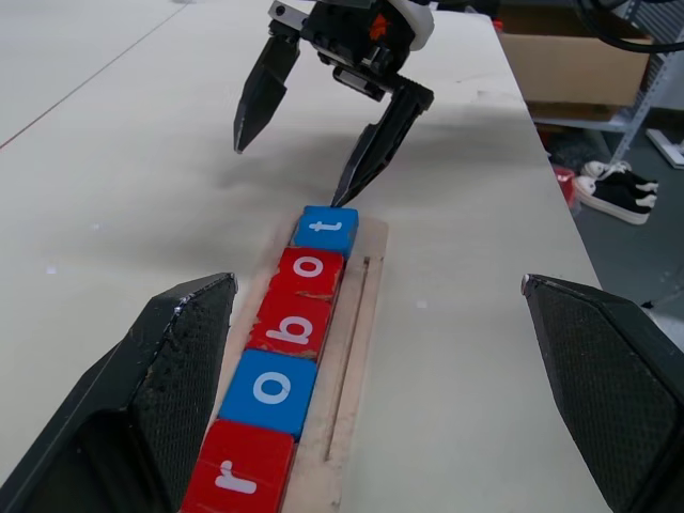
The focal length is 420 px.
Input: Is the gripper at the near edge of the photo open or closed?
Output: It is open, with its two black fingers spread wide apart.
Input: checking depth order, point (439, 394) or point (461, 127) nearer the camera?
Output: Point (439, 394)
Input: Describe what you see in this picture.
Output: Red and blue lettered blocks sit in a row on a wooden holder on a white table, with a black robot gripper reaching toward the far end and the camera's own gripper fingers in the foreground.
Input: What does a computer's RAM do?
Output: RAM temporarily holds the data and programs that a computer is currently using.
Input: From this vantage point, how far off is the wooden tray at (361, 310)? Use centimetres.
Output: ~19.4 cm
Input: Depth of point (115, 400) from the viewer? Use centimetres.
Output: ~5.7 cm
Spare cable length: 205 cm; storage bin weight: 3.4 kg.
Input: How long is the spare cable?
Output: 205 cm
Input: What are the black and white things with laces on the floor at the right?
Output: They are a pair of black and white shoes.
